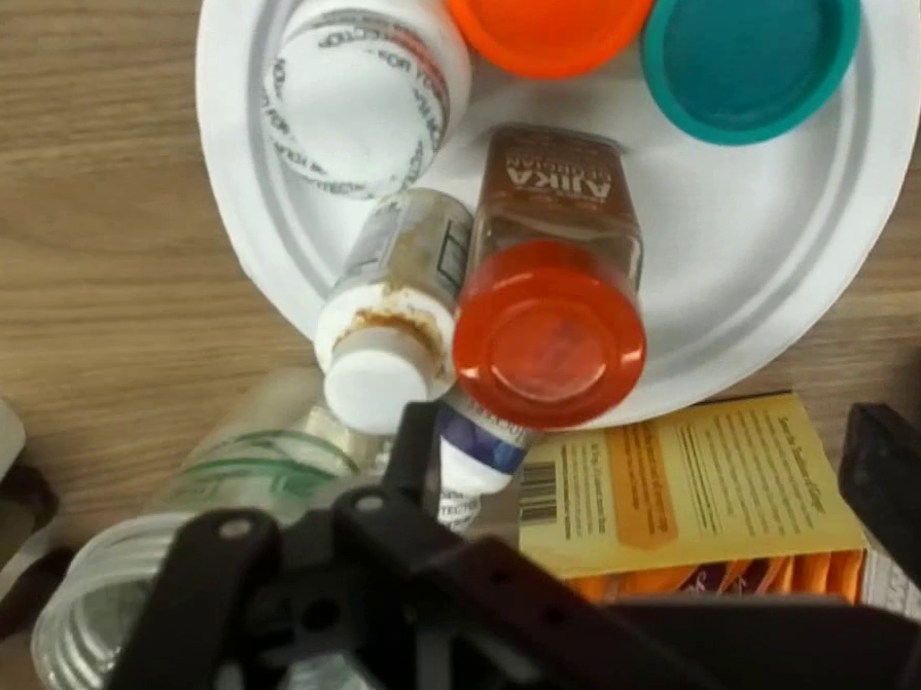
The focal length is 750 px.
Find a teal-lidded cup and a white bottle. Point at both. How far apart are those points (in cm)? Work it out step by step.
Teal-lidded cup: pixel (752, 28), depth ≈ 18.0 cm
White bottle: pixel (382, 338), depth ≈ 18.6 cm
Offset in the image plane ≈ 11.6 cm
Depth offset = 18.6 − 18.0 = 0.6 cm
Distance = √(offset in the image plane² + depth offset²) = √(11.6² + 0.6²) = 11.6 cm
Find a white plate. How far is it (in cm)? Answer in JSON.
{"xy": [767, 213], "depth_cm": 25.7}
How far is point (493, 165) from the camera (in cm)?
21.3
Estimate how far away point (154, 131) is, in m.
0.258
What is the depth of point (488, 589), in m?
0.088
